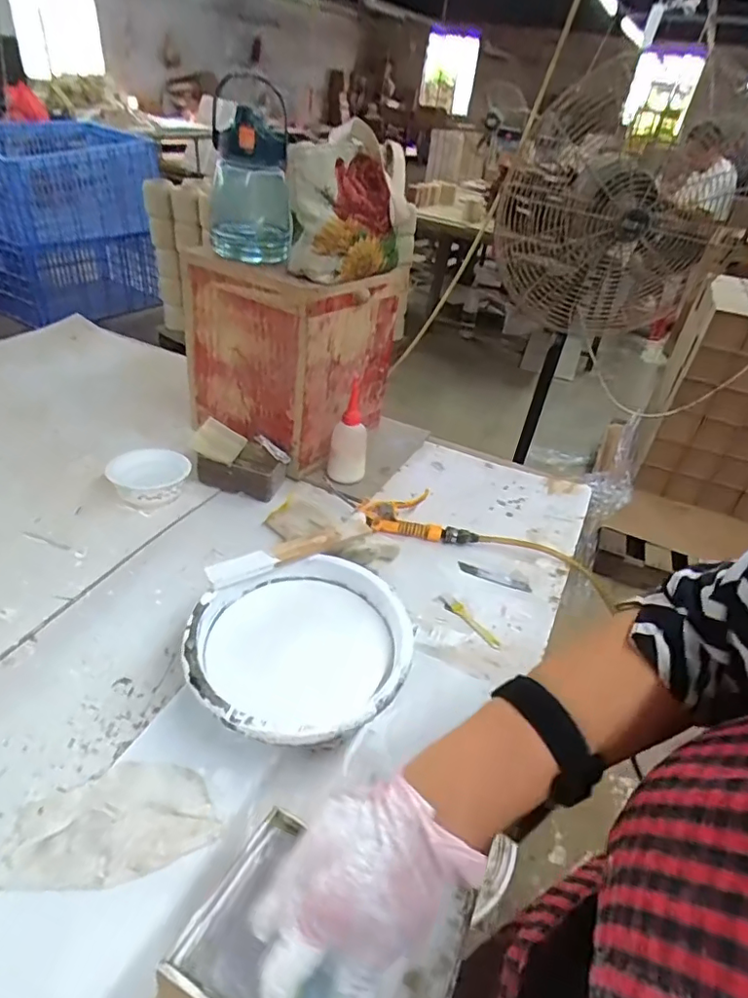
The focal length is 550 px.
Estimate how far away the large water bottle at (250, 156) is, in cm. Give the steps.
Opposite edges: (251, 72), (250, 264)
Actual size across the line of sight ~ 28.3 cm
Apparent size = sqrt((251 - 250)**2 + (264 - 72)**2) = 192 px
Distance = focal length * actual size / apparent size = 550 * 28.3 / 192 = 81.1 cm
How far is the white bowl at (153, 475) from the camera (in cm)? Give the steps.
Opposite edges: (103, 473), (190, 473)
Actual size across the line of sight ~ 13.0 cm
Apparent size = 190 - 103 = 87 px
Distance = focal length * actual size / apparent size = 550 * 13.0 / 87 = 82.2 cm
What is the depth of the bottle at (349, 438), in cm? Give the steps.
Opposite edges: (358, 379), (343, 485)
Actual size across the line of sight ~ 17.5 cm
Apparent size = sqrt((358 - 343)**2 + (485 - 379)**2) = 107 px
Distance = focal length * actual size / apparent size = 550 * 17.5 / 107 = 90.0 cm
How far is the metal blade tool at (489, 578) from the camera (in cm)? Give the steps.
Opposite edges: (458, 567), (530, 587)
Actual size across the line of sight ~ 10.6 cm
Apparent size = sqrt((530 - 458)**2 + (587 - 567)**2) = 75 px
Distance = focal length * actual size / apparent size = 550 * 10.6 / 75 = 77.7 cm
